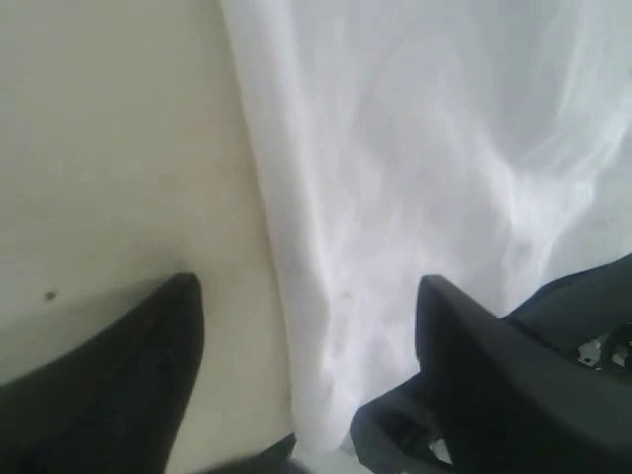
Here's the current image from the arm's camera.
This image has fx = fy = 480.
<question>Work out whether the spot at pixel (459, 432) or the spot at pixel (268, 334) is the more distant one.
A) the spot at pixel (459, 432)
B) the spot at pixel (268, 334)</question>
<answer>B) the spot at pixel (268, 334)</answer>
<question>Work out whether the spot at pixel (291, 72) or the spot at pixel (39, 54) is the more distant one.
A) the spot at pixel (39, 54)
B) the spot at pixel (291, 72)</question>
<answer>B) the spot at pixel (291, 72)</answer>
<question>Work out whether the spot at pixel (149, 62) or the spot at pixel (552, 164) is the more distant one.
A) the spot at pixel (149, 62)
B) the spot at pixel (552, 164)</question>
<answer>B) the spot at pixel (552, 164)</answer>
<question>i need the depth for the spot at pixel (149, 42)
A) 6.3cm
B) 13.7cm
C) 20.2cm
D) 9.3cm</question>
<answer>D) 9.3cm</answer>
